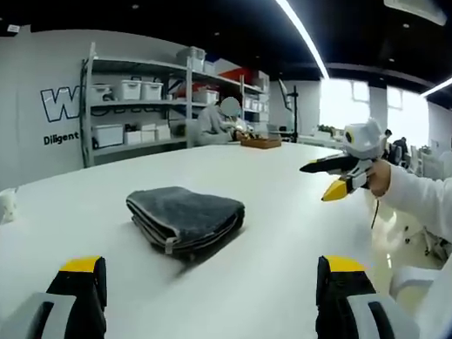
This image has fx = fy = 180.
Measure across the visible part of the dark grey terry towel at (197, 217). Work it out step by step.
True size: about 20.6 cm
Edges: (137, 225), (244, 211)
Apparent size = sqrt((244 - 137)^2 + (225 - 211)^2) = 108 px
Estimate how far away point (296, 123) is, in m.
2.17
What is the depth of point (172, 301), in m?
0.19
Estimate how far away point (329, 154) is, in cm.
126.9
